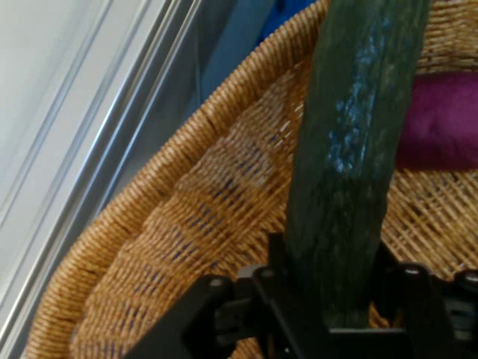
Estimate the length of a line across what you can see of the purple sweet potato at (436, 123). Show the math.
Real size: about 4.5 cm
Opposite edges: (436, 73), (436, 169)
Size in the image = 169 - 73 = 96 px
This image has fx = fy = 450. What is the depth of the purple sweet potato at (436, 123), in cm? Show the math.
Depth = focal length * real size / size in the image = 450 * 4.5 / 96 = 21.1 cm
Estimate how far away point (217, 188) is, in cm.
24.4
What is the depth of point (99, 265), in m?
0.228
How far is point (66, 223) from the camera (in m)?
0.341
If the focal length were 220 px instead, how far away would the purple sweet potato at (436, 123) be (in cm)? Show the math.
Depth = focal length * real size / size in the image = 220 * 4.5 / 96 = 10.3 cm
